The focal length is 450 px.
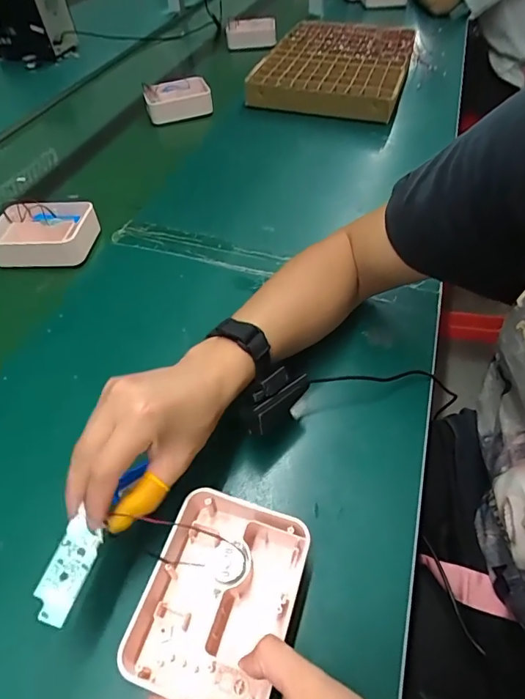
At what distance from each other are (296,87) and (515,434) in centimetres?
74.5

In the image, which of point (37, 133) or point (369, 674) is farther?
point (37, 133)

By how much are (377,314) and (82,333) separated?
0.34 metres

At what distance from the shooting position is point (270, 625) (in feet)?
1.07

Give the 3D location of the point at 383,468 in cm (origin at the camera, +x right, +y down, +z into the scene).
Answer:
(11.1, 11.0, 41.6)

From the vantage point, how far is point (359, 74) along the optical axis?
0.87 m

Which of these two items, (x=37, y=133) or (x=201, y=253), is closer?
(x=201, y=253)

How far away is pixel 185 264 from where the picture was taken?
0.59 m

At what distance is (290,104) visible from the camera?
84.1 centimetres

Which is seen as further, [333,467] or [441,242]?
[333,467]

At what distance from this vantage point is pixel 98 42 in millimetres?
1127

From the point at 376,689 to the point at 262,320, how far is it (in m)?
0.29

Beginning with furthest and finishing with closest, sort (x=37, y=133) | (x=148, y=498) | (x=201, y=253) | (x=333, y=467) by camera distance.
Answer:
(x=37, y=133) > (x=201, y=253) > (x=333, y=467) > (x=148, y=498)

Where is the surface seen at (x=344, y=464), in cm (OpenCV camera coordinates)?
(7.7, 10.7, 42.0)

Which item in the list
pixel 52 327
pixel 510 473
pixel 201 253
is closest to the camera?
pixel 510 473

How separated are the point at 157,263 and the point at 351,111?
1.616 ft

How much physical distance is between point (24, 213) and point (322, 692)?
648mm

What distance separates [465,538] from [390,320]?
24.6cm

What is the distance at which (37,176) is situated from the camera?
2.547 feet

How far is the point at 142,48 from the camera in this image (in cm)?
120.1

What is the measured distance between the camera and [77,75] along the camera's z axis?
112.2cm

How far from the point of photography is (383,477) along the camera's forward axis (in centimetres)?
41.1

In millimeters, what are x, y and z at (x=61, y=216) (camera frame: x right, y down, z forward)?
(-281, -186, 628)
